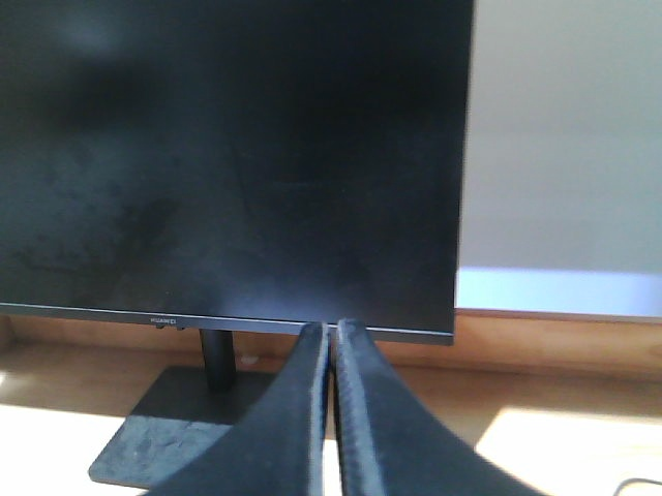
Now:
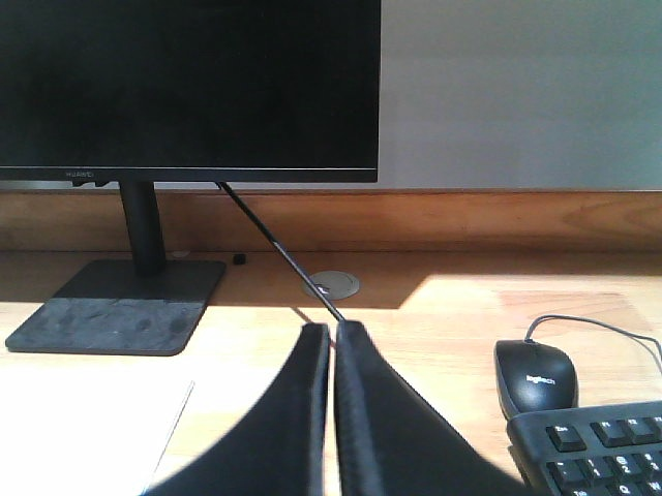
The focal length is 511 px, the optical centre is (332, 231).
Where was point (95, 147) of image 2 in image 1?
[178, 297]
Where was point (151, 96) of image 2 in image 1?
[232, 256]
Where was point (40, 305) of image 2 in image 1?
[121, 423]
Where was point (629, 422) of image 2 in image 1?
out of view
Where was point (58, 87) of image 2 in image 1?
[146, 243]
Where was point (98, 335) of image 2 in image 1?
[173, 470]
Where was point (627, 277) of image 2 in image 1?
out of view
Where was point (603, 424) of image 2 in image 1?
out of view
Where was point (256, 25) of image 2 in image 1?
[335, 199]
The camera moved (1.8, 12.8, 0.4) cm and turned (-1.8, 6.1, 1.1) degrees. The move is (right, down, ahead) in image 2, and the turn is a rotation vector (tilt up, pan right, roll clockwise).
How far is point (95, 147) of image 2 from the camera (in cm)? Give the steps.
In image 1: (178, 297)
Lens distortion: small
Corrected for the turn = (178, 297) rotated by (1.8, -6.1, -1.1) degrees = (118, 287)
Parallax in y = 287 - 147 = 140 px
Pixels from centre = 287 - 231 = 56 px
Depth = (focal length · move down - pixels from centre · move ahead) / parallax = (511 · 12.8 - 56 · 0.4) / 140 = (6540.8 - 22.4) / 140 = 6518.4 / 140 = 46.6 cm
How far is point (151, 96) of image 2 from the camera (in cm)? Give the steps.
In image 1: (232, 256)
Lens distortion: small
Corrected for the turn = (232, 256) rotated by (1.8, -6.1, -1.1) degrees = (175, 243)
Parallax in y = 243 - 96 = 147 px
Pixels from centre = 243 - 231 = 12 px
Depth = (focal length · move down - pixels from centre · move ahead) / parallax = (511 · 12.8 - 12 · 0.4) / 147 = (6540.8 - 4.8) / 147 = 6536 / 147 = 44.5 cm
